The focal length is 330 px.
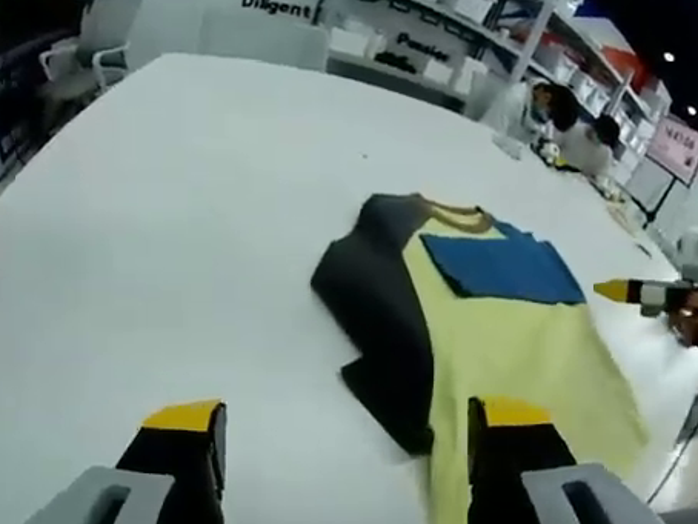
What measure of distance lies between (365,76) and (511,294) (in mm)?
2376

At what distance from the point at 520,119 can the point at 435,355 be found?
1.667 meters

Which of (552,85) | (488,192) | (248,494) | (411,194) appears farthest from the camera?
(552,85)

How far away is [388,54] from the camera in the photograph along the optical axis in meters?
1.900

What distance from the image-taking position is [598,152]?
1677 millimetres

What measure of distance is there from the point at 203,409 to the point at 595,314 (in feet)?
1.744

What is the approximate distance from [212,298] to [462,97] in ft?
7.844

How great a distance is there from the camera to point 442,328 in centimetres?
27.4

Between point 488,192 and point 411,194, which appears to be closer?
point 411,194

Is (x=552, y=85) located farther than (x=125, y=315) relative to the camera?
Yes

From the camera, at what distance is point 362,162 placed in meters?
0.471

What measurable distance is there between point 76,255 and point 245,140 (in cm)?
28.1

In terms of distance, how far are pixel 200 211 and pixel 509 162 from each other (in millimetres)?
845

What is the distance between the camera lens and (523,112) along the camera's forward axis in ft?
4.615

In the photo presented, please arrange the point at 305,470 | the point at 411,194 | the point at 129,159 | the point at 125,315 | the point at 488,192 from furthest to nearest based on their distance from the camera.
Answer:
the point at 488,192 → the point at 411,194 → the point at 129,159 → the point at 125,315 → the point at 305,470

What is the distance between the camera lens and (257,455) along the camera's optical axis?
6.24 inches

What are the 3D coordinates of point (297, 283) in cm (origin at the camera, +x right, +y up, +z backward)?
(-4.2, -1.8, -26.3)

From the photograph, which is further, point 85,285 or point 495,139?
point 495,139

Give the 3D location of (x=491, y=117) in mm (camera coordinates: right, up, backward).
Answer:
(758, 763, -1492)

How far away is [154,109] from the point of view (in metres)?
0.417

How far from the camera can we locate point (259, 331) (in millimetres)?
220

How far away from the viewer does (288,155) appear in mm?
417

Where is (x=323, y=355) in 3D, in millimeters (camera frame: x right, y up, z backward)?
(-18, -66, -223)
